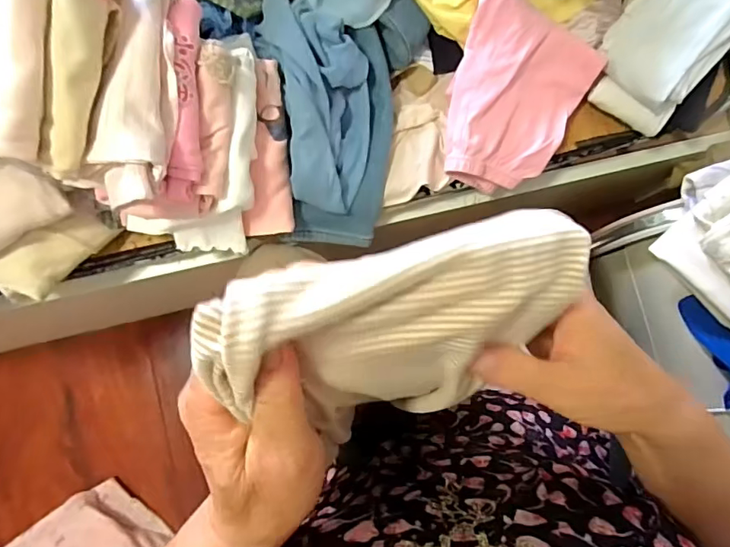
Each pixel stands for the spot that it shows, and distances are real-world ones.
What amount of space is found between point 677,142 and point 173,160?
0.678 meters

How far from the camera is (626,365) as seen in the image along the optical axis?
244 millimetres

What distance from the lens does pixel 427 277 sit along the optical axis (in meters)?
0.200

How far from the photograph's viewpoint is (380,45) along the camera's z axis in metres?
0.629

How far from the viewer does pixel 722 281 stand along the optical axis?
0.525m

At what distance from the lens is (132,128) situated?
1.603 feet

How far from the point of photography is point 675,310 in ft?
1.995

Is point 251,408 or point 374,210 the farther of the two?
point 374,210

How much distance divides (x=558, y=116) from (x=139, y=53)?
465mm

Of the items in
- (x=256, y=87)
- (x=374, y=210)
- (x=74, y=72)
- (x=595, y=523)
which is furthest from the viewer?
(x=374, y=210)

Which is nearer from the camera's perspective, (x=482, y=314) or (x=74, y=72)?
(x=482, y=314)

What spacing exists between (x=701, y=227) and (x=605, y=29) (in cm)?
28.8

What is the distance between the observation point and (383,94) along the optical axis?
0.643m

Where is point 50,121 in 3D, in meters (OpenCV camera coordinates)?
(-0.267, -0.130, 0.482)

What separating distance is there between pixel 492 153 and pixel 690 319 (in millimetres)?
326

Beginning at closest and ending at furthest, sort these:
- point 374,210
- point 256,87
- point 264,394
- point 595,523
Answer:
point 264,394 → point 595,523 → point 256,87 → point 374,210

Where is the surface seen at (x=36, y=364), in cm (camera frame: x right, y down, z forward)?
(-61.1, 17.4, 103.8)

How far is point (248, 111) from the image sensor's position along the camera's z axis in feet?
1.877

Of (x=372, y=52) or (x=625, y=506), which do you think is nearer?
(x=625, y=506)

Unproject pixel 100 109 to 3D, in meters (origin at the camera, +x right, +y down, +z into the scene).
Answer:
(-0.232, -0.145, 0.494)

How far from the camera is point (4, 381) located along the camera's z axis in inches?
40.21

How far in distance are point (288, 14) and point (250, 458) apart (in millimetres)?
535

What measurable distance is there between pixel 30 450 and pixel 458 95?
990 millimetres
